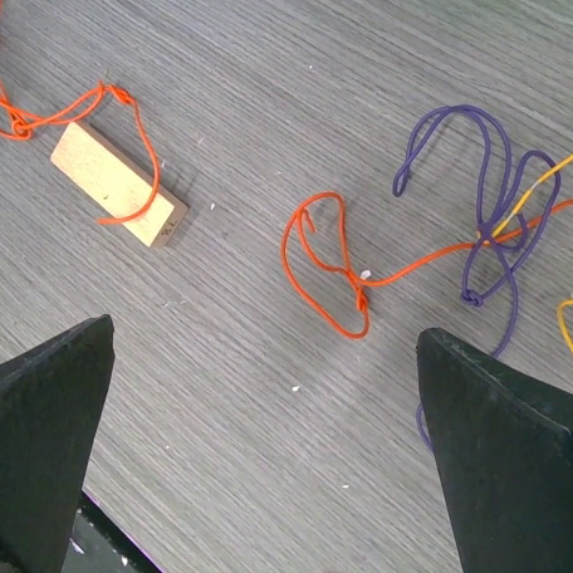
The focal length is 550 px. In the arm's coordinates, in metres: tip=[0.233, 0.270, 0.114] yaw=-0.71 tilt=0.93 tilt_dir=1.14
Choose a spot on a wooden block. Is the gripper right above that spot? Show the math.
Wooden block: pixel (98, 167)
Spot straight below the gripper: (345, 310)
Error right in the picture ≈ -0.119 m
Error up in the picture ≈ 0.068 m
Picture right, in the arm's axes = (cos(yaw), sin(yaw)) = (cos(-0.71), sin(-0.71)) = (0.758, -0.652)
Picture up, in the arm's axes = (-sin(yaw), cos(yaw)) = (0.652, 0.758)
Move = error right * picture right + error up * picture up = -0.119 * (0.758, -0.652) + 0.068 * (0.652, 0.758) = (-0.046, 0.129) m
New position = tip + move = (0.233, 0.270) + (-0.046, 0.129) = (0.187, 0.399) m
Distance to move = sqrt((-0.046)^2 + 0.129^2) = 0.137 m
Lined up (within 0.02 m)? 0.137 >= 0.02, so no
